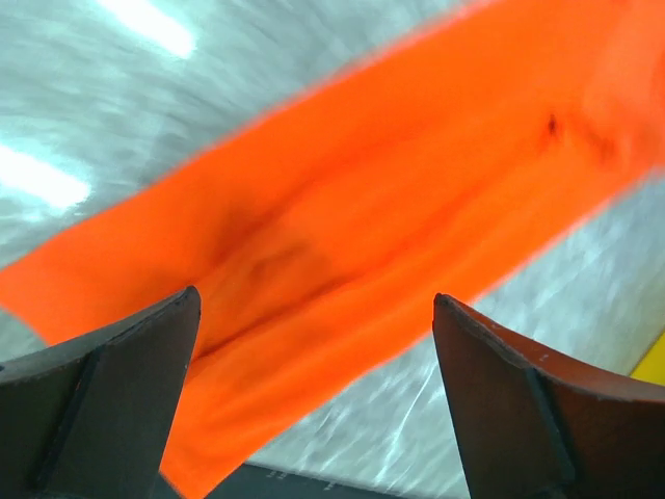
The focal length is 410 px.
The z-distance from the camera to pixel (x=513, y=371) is eight centimetres.
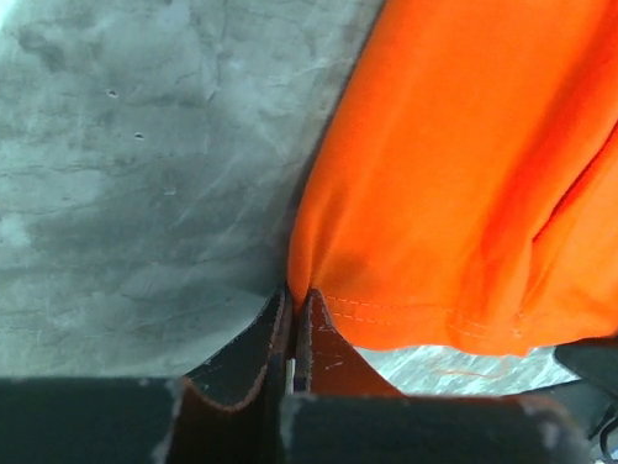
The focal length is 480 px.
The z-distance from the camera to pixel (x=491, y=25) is thirteen centimetres.
